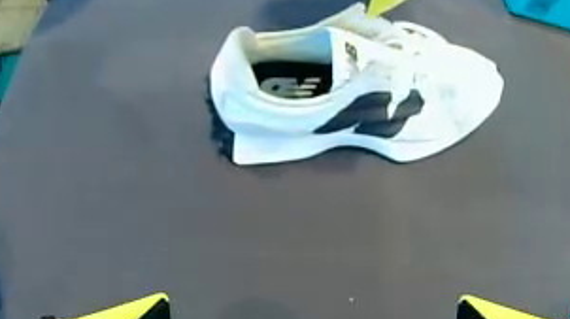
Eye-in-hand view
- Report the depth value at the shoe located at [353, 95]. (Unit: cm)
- 30.0 cm from the camera.
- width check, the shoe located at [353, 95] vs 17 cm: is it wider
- No
